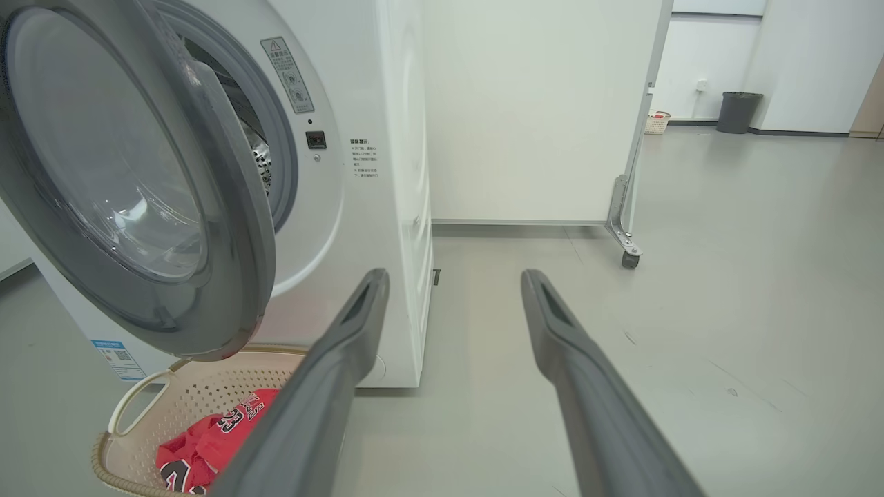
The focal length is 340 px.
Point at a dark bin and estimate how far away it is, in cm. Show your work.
Position in the image: (737, 112)
Endpoints: (720, 108), (753, 115)
Apparent size = √((753 − 720)² + (115 − 108)²) = 34 px
Real size ≈ 23.2 cm
Distance from the camera = focal length × real size / apparent size = 340 × 23.2 / 34 = 232.0 cm
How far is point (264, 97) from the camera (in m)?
0.371
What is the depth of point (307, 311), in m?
0.506
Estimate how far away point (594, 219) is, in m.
1.078
